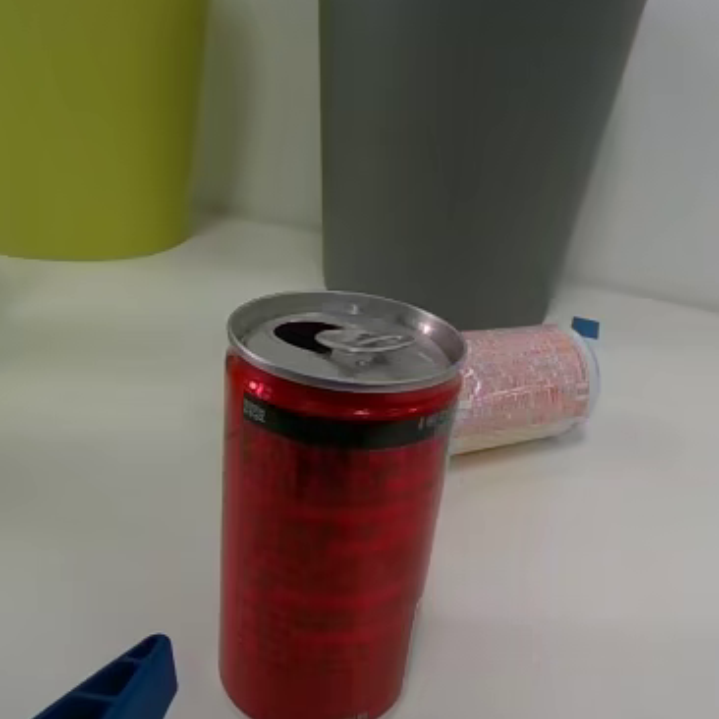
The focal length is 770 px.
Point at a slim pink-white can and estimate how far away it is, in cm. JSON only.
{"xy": [519, 386], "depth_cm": 32.6}
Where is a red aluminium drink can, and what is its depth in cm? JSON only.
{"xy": [336, 511], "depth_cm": 16.0}
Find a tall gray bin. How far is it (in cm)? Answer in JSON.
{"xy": [474, 89], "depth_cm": 40.1}
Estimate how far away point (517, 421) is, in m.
0.329
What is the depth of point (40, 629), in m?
0.218
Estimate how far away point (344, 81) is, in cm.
42.6
